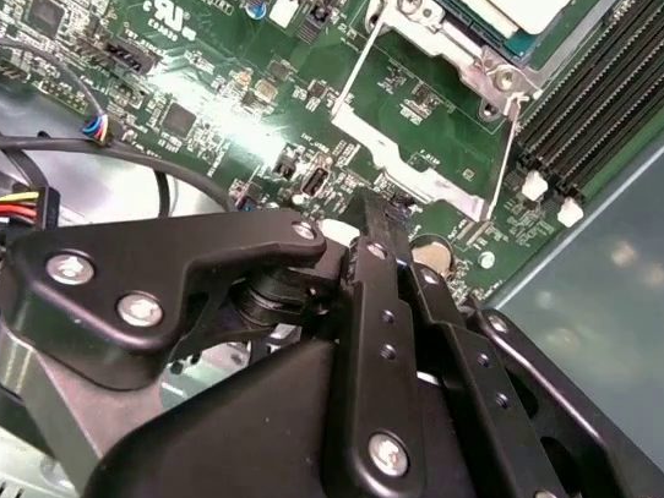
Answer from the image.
Looking through the camera, the point at (x=120, y=20) is about 0.178 m away.
Relative to the point at (x=257, y=433), the point at (x=593, y=39) is further back by 0.112 m.
A straight line from the point at (x=273, y=151) to the point at (x=415, y=482) would be 0.161 m long.
The direct distance between the point at (x=213, y=258) and the point at (x=413, y=411) works out to 0.044 m.
Measured from the camera, the farther of the point at (x=415, y=482) and the point at (x=273, y=151) is the point at (x=273, y=151).
The image puts the point at (x=413, y=411) at a depth of 0.073 m.
The distance from the camera to the point at (x=213, y=258) is 0.089 m.
